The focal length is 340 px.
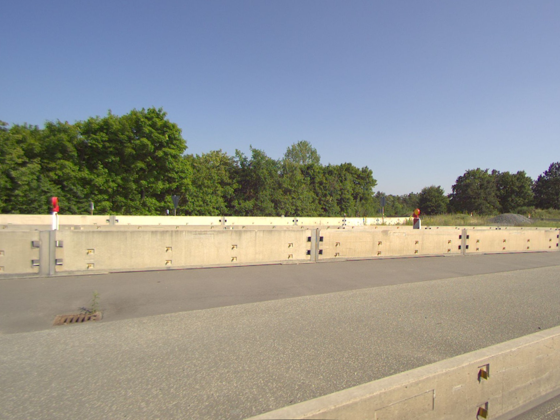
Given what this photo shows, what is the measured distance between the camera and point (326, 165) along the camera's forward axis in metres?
53.7

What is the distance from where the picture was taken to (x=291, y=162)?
4938 cm

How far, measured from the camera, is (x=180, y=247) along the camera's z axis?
26.0 feet

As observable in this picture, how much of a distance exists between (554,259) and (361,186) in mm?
61892

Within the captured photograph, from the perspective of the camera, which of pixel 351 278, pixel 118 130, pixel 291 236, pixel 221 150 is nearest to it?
pixel 351 278

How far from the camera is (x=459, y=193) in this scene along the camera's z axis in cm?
7766

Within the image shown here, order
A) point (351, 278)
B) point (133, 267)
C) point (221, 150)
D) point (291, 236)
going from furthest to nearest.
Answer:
point (221, 150), point (291, 236), point (133, 267), point (351, 278)

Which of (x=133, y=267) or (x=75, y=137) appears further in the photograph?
(x=75, y=137)

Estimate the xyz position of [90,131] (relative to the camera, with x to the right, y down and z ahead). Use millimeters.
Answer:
(-13456, -5367, 25422)

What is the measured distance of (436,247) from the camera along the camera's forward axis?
11.2m

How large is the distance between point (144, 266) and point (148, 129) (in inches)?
856

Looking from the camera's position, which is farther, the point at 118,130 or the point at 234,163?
the point at 234,163

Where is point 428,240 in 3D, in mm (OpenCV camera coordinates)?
(4869, 953, 11031)

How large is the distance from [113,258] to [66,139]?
2245 centimetres

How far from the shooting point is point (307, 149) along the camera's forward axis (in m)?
57.0

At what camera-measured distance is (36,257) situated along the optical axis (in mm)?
6885

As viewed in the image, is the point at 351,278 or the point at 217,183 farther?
the point at 217,183

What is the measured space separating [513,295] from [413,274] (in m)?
2.10

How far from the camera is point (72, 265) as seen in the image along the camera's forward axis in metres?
7.12

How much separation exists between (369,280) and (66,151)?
85.0 ft

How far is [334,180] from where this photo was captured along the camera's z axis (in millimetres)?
48481

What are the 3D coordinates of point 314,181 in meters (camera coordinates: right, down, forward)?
(4.82, -3.84, 47.44)

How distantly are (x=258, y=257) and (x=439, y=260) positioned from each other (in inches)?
203
